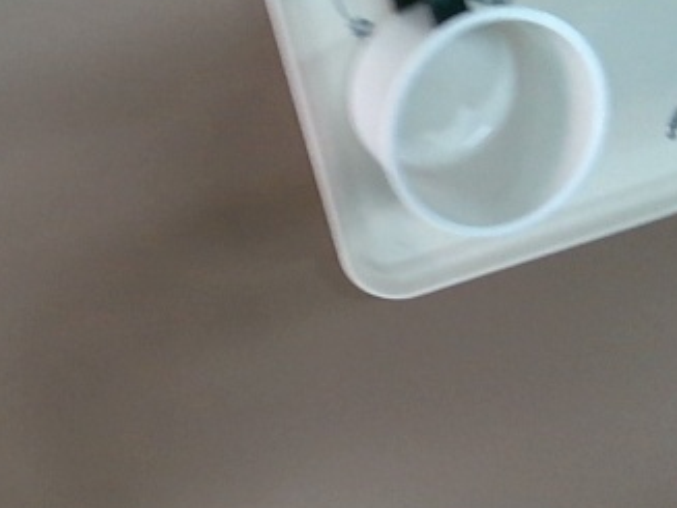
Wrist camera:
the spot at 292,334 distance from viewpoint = 45.2 centimetres
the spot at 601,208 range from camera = 46.3 centimetres
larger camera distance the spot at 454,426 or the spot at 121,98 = the spot at 454,426
